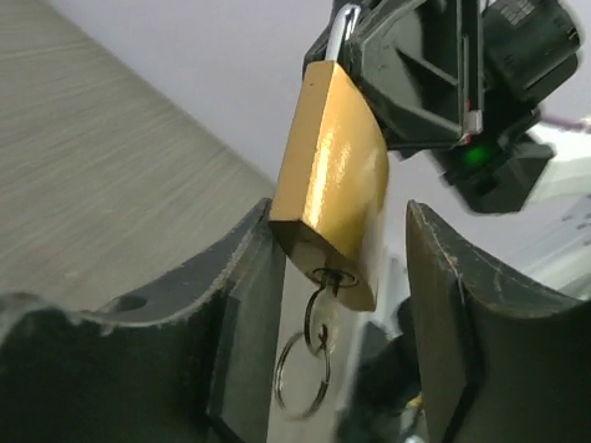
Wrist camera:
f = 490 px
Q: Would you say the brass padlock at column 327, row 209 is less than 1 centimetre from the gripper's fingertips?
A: no
